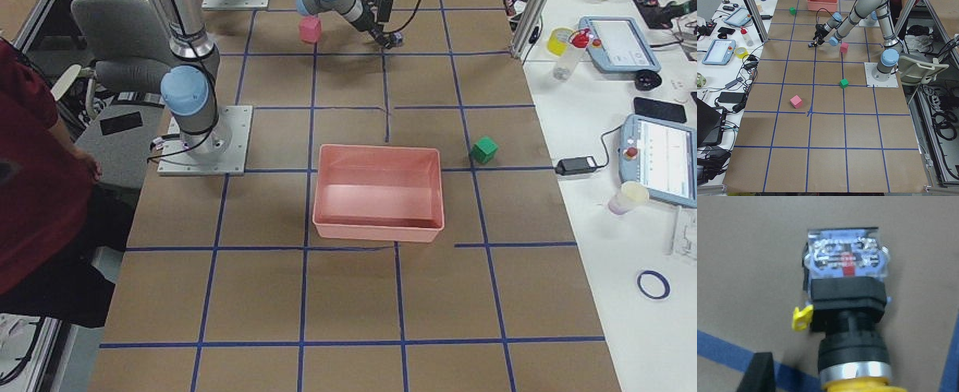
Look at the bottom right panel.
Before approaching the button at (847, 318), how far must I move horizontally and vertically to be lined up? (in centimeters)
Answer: 0.8 centimeters left / 2.4 centimeters up.
